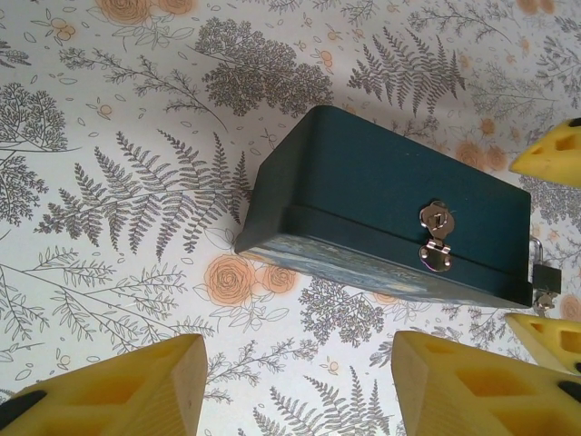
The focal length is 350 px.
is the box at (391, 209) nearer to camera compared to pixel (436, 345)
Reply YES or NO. NO
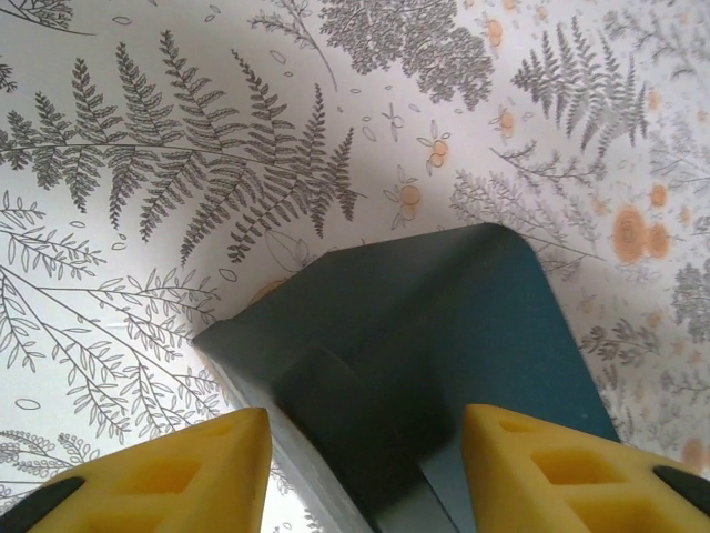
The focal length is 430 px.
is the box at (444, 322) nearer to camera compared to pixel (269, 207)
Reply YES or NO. YES
